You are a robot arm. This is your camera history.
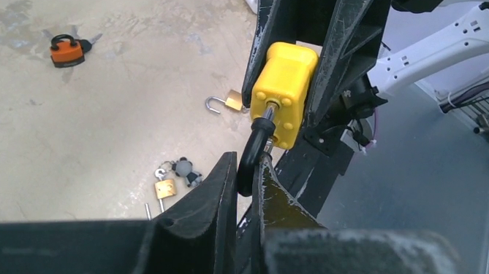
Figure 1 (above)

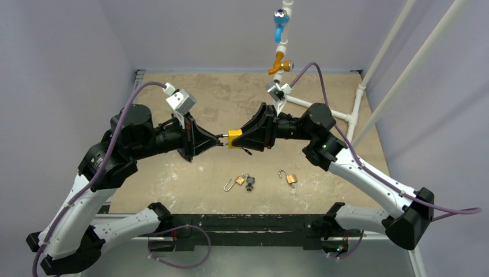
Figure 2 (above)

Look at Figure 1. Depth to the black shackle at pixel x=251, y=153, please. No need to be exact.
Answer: 5 in
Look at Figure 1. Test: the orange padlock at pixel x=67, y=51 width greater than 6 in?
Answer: nope
